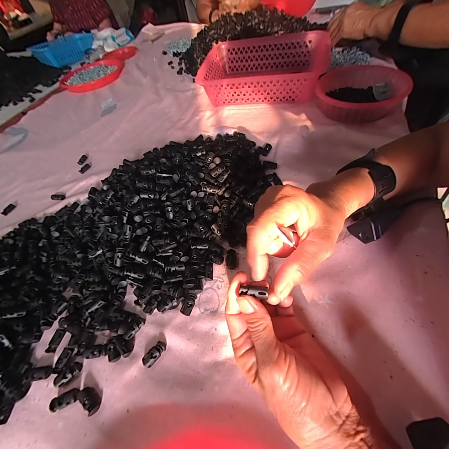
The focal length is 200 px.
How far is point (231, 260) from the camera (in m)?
0.29
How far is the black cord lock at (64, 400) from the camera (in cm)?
22.8
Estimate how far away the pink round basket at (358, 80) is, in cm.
44.3
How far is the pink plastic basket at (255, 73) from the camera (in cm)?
54.8
